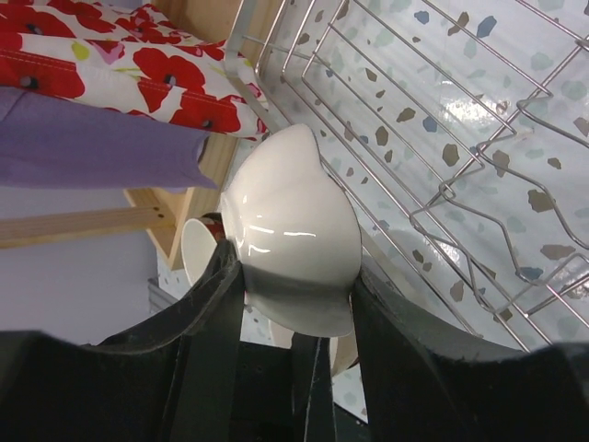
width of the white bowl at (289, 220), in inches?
It's about 1.8 in across.
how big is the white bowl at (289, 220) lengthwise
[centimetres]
Looks like 8.6 cm.
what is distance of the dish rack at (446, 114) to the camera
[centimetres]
Estimated at 30.6 cm.
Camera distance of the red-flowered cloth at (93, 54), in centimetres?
24.9 cm or so.
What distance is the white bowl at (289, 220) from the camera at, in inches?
5.2 in.
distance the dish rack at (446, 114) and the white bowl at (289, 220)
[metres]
The distance is about 0.235 m.
